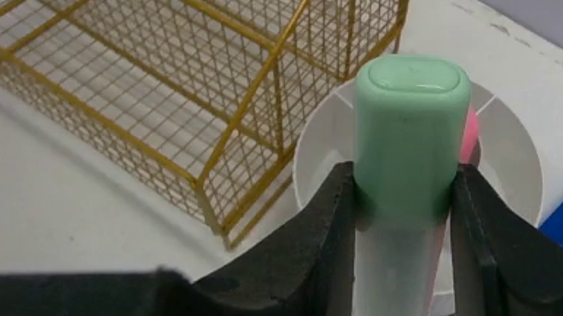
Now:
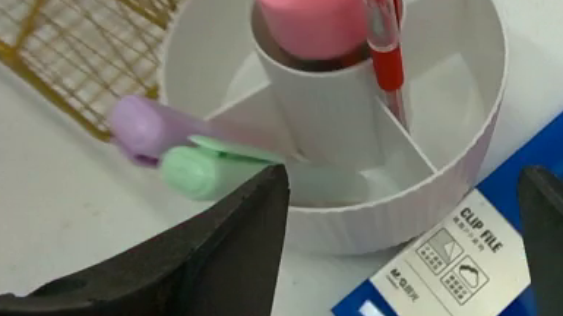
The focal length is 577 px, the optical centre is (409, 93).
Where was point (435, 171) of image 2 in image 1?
hidden
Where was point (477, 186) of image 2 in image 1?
hidden
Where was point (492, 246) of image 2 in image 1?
hidden
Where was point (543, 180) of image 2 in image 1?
on the gripper
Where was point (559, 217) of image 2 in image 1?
on the gripper
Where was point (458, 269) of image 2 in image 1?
out of view
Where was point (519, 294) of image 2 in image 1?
out of view
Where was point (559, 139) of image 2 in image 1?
[560, 225]
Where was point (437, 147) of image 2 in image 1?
hidden
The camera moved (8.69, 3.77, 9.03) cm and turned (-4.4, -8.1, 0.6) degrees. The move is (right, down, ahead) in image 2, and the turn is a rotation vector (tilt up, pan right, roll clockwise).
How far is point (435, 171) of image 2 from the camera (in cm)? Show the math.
In image 1: hidden, so can't triangulate
Depth by eye ≈ 22.0 cm
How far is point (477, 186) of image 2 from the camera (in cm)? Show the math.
In image 1: hidden, so can't triangulate
Depth by eye ≈ 29.9 cm
